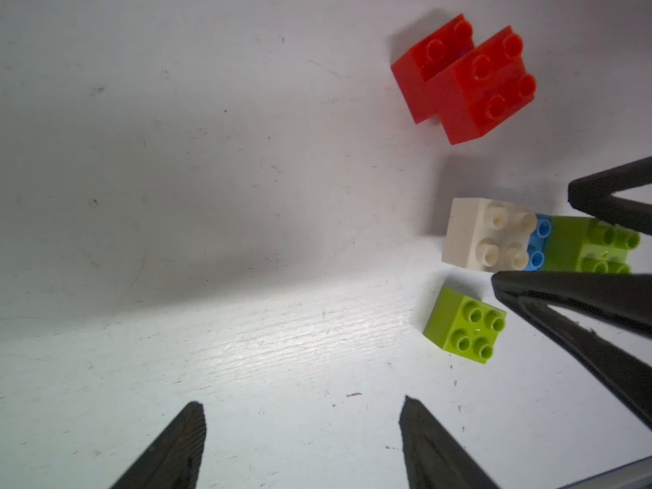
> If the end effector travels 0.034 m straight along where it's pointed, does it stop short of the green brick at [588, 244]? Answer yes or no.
yes
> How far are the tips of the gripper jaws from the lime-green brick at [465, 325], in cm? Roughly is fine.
11 cm
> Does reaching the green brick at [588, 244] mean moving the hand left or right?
right
